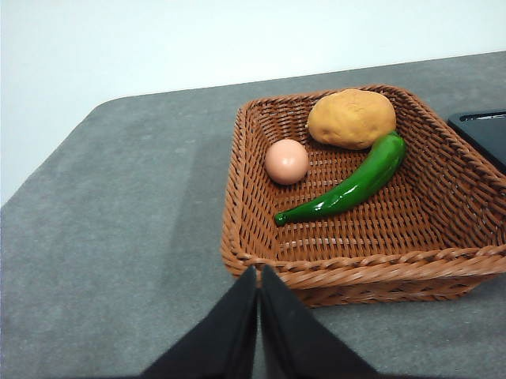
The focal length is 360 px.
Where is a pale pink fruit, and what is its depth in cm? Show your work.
Location: (286, 162)
Opposite edges: (286, 139), (286, 185)
Size in the image = 185 - 139 = 46 px
Actual size ≈ 4.6 cm
Depth = focal length * actual size / size in the image = 360 * 4.6 / 46 = 36.0 cm
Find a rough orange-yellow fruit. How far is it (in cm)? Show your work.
Location: (352, 118)
Opposite edges: (307, 119), (395, 119)
Size in the image = 395 - 307 = 88 px
Actual size ≈ 9.1 cm
Depth = focal length * actual size / size in the image = 360 * 9.1 / 88 = 37.2 cm
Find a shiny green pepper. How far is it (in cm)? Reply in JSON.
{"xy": [348, 189], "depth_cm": 31.0}
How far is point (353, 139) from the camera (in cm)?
37.9
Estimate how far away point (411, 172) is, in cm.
34.0
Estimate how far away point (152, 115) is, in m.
0.607
